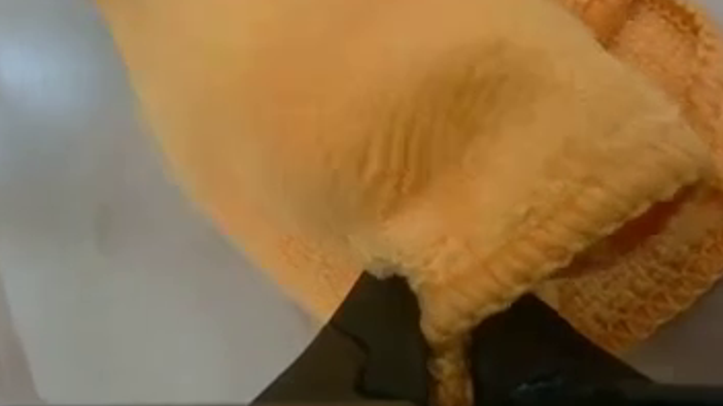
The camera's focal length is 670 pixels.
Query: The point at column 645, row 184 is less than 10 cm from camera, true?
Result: yes
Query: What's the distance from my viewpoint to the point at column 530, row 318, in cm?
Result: I'd estimate 7.7 cm.
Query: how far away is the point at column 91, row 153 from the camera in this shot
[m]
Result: Roughly 0.185 m from the viewpoint.
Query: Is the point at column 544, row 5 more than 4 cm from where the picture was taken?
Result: yes
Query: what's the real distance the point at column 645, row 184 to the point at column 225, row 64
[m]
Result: 0.061 m or so.
